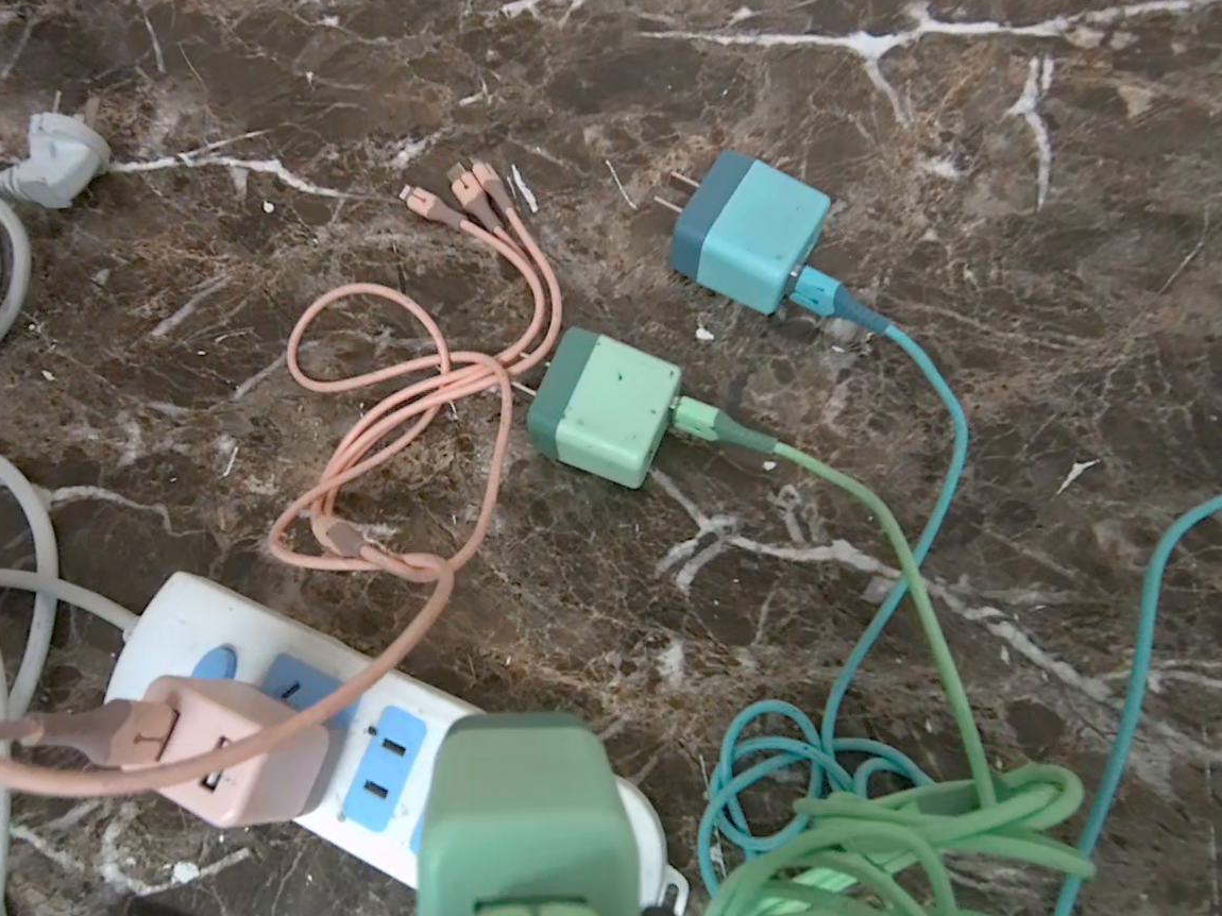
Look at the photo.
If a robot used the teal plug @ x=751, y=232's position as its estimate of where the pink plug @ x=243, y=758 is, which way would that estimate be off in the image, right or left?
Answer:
right
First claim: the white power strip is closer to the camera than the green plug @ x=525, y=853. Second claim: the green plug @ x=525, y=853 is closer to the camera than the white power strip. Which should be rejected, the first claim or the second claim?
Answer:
the first claim
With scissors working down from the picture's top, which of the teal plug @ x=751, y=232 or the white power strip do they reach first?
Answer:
the teal plug
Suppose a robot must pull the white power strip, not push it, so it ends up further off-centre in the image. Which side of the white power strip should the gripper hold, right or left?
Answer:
left
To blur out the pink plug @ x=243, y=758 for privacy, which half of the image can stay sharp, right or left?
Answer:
right
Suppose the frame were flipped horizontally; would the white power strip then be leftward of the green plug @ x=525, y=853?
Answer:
no
